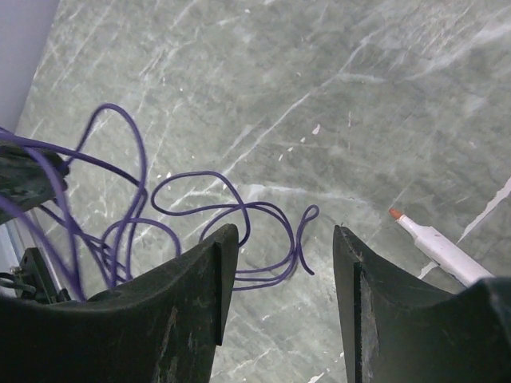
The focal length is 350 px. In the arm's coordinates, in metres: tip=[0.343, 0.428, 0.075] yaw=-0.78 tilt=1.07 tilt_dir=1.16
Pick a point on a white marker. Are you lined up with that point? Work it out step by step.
White marker: pixel (441, 250)
Going straight down, the gripper lands at: (346, 230)
Offset right in the picture ≈ 0.054 m
Offset up in the picture ≈ -0.009 m
Picture right, in the arm's axes = (cos(yaw), sin(yaw)) = (cos(-0.78), sin(-0.78)) = (0.711, -0.703)
Picture up, in the arm's axes = (-sin(yaw), cos(yaw)) = (0.703, 0.711)
Move = offset right × picture right + offset up × picture up = 0.054 × (0.711, -0.703) + (-0.009) × (0.703, 0.711) = (0.032, -0.044) m
Target = tip + move = (0.343, 0.428) + (0.032, -0.044) = (0.375, 0.384) m
Distance to move = √(0.032² + (-0.044)²) = 0.054 m
Lined up (within 0.02 m)? 0.054 ≥ 0.02, so no
